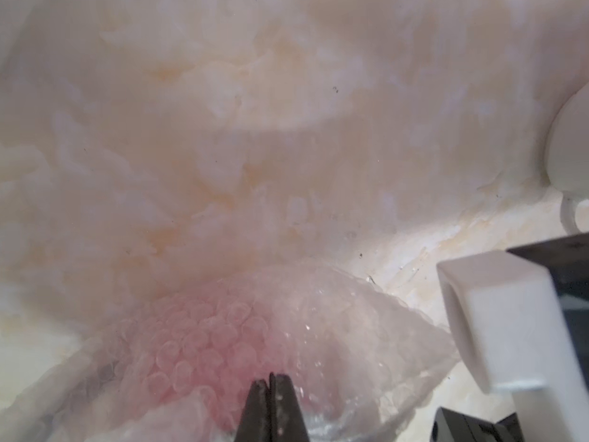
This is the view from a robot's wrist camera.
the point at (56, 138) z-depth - 12cm
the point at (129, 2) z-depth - 12cm
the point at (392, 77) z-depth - 18cm
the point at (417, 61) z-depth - 19cm
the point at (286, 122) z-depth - 16cm
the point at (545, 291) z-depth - 8cm
